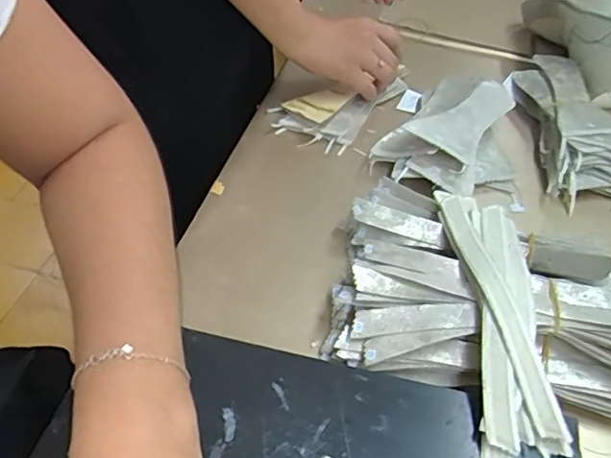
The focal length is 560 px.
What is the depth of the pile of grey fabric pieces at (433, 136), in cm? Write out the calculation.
Edge pixels: (369, 161), (508, 162)
Actual size ~ 14.1 cm
Apparent size = sqrt((508 - 369)**2 + (162 - 161)**2) = 139 px
Depth = focal length * actual size / apparent size = 560 * 14.1 / 139 = 56.8 cm
